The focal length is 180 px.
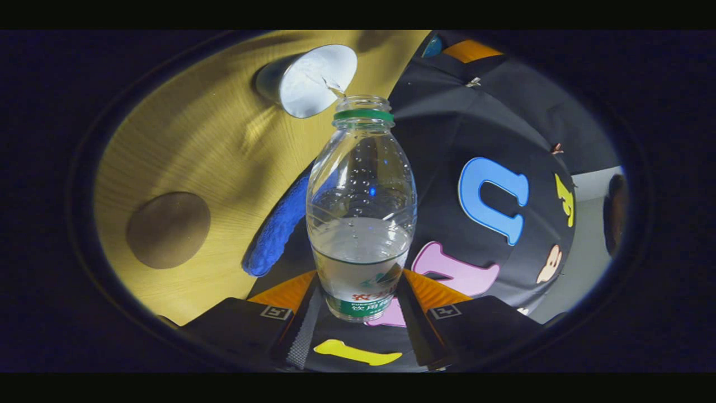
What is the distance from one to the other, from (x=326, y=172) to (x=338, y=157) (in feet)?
0.04

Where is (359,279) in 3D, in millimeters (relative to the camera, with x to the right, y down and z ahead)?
(3, 40, 105)

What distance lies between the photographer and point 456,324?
0.201 ft

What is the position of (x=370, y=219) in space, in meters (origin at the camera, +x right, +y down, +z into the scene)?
(0.008, 0.000, 0.091)

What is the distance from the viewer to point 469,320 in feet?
0.20

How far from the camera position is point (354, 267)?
0.10 metres

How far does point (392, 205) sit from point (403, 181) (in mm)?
15

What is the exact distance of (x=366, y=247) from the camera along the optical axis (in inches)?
3.78

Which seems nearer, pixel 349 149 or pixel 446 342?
pixel 446 342

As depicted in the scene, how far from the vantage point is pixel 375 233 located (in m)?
0.09

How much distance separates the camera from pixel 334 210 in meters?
0.09

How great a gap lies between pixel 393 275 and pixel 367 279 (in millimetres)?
18

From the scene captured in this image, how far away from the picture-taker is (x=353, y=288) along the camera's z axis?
109mm

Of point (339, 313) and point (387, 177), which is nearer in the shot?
point (387, 177)

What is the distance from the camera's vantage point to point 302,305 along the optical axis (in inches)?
3.68

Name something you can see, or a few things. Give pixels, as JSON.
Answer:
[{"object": "teacup", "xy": [315, 80]}, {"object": "water bottle", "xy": [361, 213]}]

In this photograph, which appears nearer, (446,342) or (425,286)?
(446,342)
